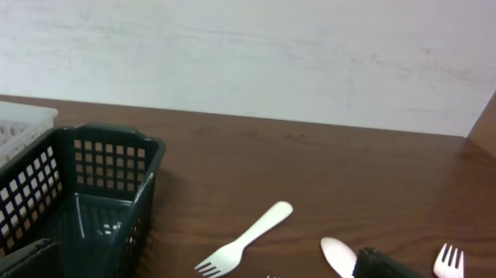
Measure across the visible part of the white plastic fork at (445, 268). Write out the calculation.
Physical size: about 3.1 cm
Edges: (434, 268), (463, 268)
Size in pixels = 463 - 434 = 29 px
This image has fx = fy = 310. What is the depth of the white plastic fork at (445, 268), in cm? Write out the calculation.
Depth = focal length * physical size / size in pixels = 310 * 3.1 / 29 = 33.1 cm
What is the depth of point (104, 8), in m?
0.515
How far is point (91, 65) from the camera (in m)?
0.568
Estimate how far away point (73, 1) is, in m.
0.510
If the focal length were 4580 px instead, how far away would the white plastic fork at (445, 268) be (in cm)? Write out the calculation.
Depth = focal length * physical size / size in pixels = 4580 * 3.1 / 29 = 489.6 cm
